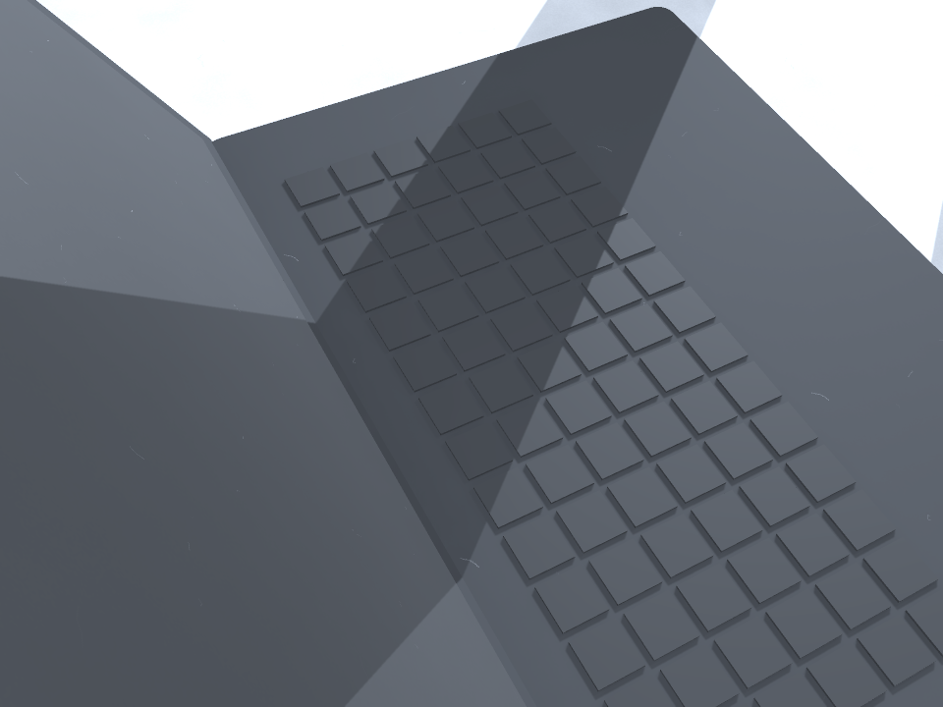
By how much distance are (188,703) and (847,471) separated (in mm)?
249

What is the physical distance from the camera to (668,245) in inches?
16.00

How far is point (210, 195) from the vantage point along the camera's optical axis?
36.9cm

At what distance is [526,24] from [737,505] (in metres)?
0.266

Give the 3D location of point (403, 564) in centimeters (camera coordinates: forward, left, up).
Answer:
(28.3, 1.8, -5.5)

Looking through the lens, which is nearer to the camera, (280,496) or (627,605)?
(280,496)

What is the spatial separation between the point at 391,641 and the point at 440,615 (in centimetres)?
4.0

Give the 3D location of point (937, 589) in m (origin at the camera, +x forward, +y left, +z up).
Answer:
(0.326, -0.141, -0.072)

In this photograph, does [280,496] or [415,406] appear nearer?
[280,496]

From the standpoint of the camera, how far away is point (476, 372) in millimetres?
366

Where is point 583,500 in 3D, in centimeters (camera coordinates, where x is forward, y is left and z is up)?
(33.7, -3.5, -4.6)

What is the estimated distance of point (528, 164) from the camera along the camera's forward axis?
1.403ft

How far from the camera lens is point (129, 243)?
272 mm

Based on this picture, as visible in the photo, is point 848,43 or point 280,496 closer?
point 280,496

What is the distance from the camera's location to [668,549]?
329 millimetres

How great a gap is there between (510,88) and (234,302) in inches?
7.65

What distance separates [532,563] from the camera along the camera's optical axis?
1.061ft

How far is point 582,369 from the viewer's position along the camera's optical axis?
14.54 inches

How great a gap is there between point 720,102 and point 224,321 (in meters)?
0.259

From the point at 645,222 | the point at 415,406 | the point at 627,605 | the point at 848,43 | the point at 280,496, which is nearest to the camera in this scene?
the point at 280,496

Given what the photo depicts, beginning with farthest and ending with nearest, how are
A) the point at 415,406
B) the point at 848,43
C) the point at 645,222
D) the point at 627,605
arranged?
the point at 848,43
the point at 645,222
the point at 415,406
the point at 627,605

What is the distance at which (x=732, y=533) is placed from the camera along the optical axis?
0.333 metres

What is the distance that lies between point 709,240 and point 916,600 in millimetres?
151
